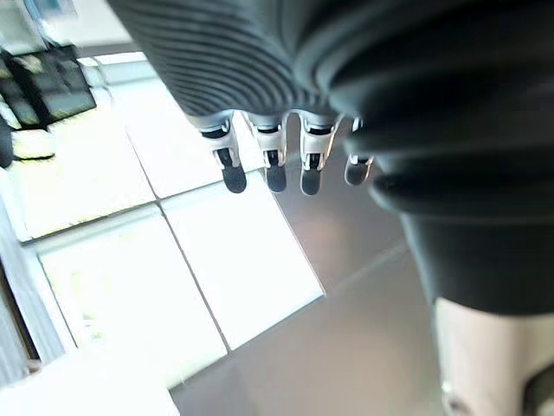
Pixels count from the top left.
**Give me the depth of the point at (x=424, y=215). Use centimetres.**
Around 6.6cm.

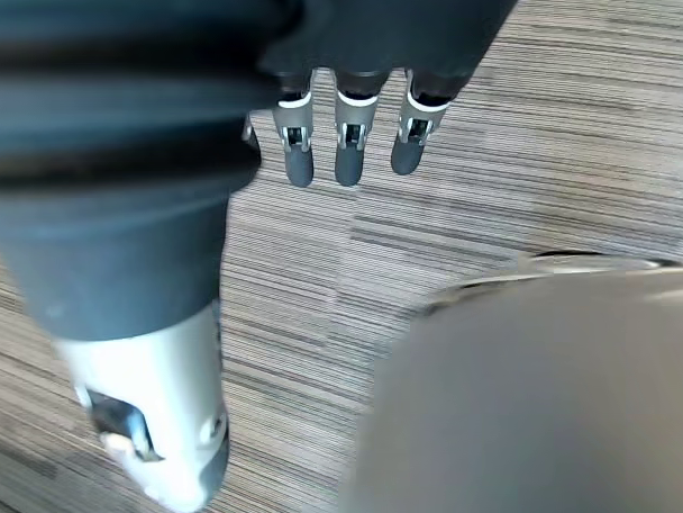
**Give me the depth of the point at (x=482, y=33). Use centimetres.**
Around 7.8cm.

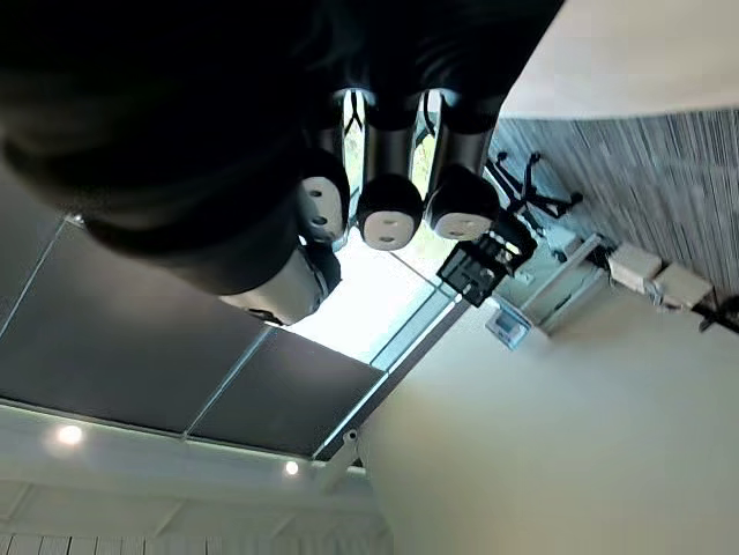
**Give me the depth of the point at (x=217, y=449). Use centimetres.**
Around 253.5cm.

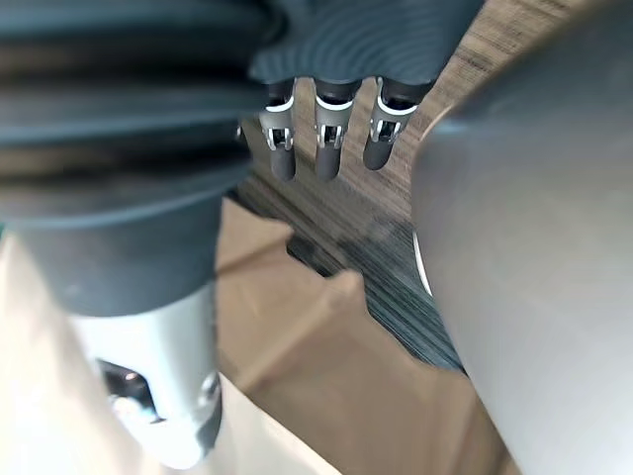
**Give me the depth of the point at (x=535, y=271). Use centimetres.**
Around 10.8cm.

